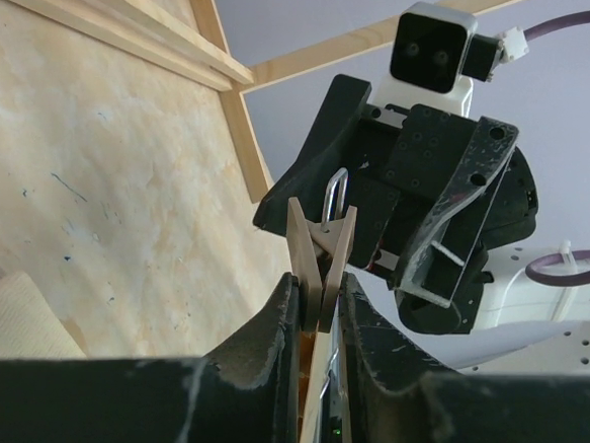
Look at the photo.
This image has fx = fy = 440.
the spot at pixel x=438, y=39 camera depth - 24.5 cm
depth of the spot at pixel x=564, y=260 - 34.6 cm
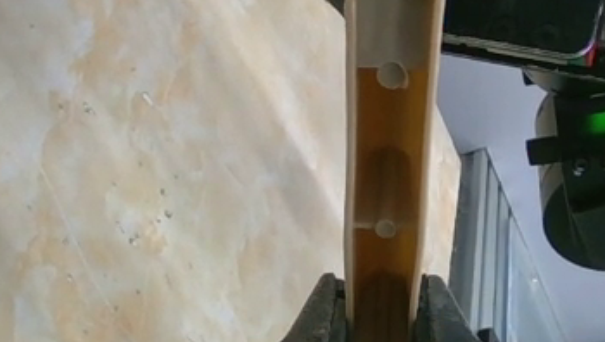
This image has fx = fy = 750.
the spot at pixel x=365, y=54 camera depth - 9.3 cm
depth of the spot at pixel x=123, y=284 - 22.2 cm
